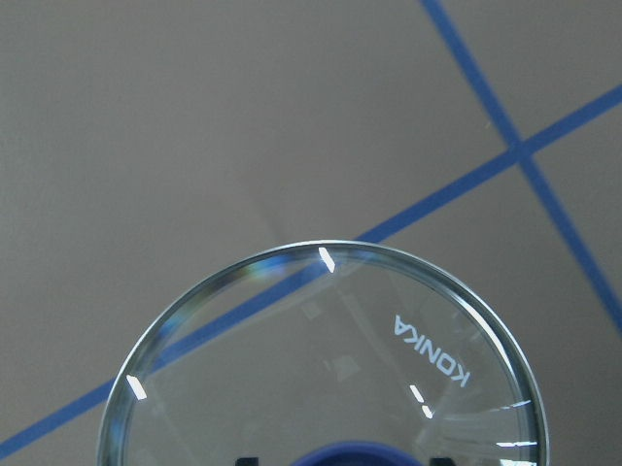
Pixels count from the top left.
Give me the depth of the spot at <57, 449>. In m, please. 0.300 m.
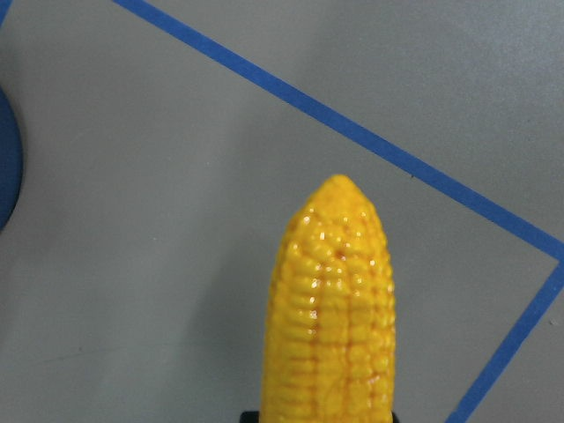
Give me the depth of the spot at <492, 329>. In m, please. 0.245 m.
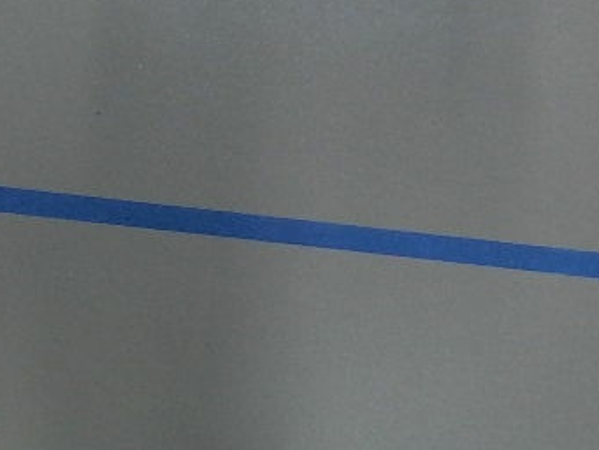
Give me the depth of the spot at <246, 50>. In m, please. 0.308 m.
